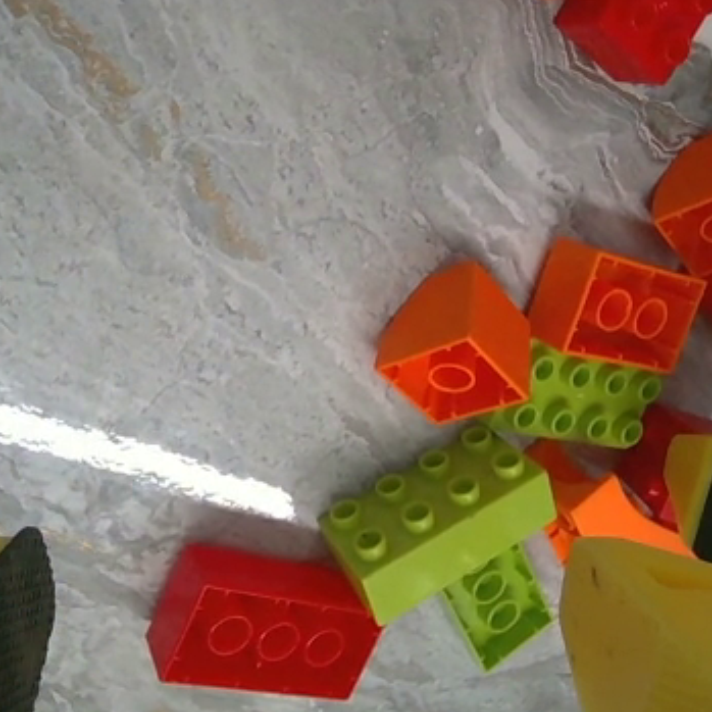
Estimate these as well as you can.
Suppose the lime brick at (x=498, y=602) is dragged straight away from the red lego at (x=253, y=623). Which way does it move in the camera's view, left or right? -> right
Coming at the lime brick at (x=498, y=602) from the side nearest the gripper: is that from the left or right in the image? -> left
